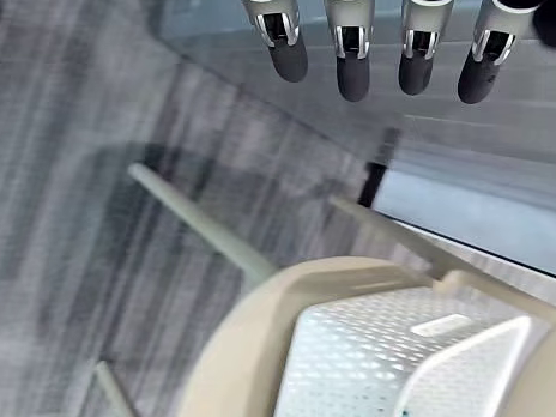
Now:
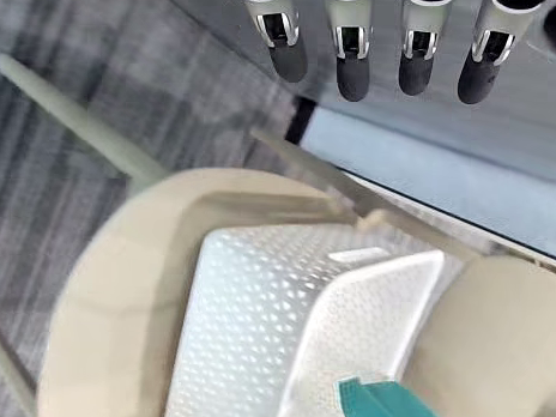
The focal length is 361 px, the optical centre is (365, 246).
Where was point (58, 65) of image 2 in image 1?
[177, 165]
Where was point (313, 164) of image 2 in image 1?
[384, 224]
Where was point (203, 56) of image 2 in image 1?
[290, 142]
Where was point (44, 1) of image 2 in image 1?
[168, 117]
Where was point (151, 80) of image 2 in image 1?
[248, 168]
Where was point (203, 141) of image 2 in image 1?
[289, 213]
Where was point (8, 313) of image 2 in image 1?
[132, 373]
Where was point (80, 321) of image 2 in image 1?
[200, 401]
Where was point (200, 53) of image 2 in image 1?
[288, 139]
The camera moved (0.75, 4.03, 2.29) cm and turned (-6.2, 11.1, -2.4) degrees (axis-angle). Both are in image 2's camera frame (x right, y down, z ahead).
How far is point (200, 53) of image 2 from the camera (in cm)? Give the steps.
In image 1: (288, 139)
Lens distortion: small
Without the rotation = (288, 139) rotated by (6.2, -11.1, 2.4) degrees = (212, 81)
Disparity in y = 81 - 53 = 28 px
Pixels from centre = 81 - 246 = -165 px
Depth = (focal length · move down - pixels from centre · move ahead) / disparity = (361 · 4.03 - (-165) · 2.29) / 28 = (1454.83 - (-377.85)) / 28 = 1832.68 / 28 = 65.5 cm
